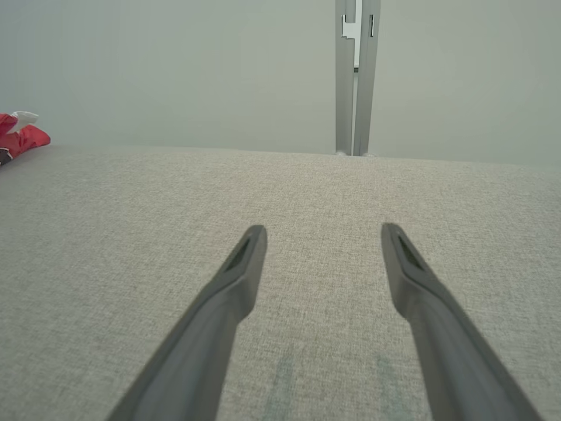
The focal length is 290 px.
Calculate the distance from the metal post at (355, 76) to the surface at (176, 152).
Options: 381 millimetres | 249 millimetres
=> 381 millimetres
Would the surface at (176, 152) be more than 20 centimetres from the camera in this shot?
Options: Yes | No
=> Yes
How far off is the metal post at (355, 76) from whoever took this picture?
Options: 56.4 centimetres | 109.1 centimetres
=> 56.4 centimetres
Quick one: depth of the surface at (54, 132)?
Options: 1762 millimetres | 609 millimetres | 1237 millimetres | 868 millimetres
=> 868 millimetres
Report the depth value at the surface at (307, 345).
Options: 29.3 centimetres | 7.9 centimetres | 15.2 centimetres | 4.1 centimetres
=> 15.2 centimetres
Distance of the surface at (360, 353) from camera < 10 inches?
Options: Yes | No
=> Yes
